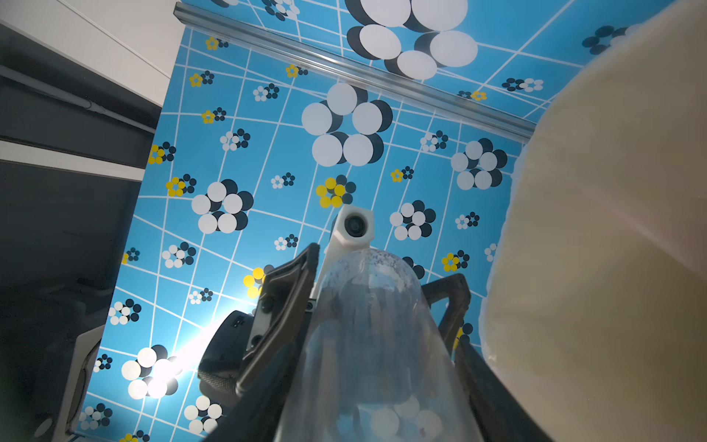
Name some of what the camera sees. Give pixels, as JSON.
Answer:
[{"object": "jar", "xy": [375, 336]}]

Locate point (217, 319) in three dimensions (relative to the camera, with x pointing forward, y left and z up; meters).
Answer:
(0.650, 0.396, -0.253)

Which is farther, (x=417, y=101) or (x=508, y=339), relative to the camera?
(x=417, y=101)

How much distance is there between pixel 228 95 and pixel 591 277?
0.765m

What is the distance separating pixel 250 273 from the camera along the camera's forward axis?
2.120 feet

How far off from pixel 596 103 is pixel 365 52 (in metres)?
0.530

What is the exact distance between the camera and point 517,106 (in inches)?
22.88

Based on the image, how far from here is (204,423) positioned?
0.662m

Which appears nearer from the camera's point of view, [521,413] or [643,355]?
[521,413]

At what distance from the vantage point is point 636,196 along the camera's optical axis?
0.557 feet

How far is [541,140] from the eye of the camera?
0.624 ft

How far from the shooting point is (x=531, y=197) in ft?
0.640

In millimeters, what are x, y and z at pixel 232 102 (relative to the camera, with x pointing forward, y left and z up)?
(631, 347, 273)

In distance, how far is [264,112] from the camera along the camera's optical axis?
633mm

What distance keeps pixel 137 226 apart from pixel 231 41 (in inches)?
19.99

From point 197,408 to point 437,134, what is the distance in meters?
0.928

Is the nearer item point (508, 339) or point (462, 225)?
point (508, 339)

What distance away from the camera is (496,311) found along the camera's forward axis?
18.9cm
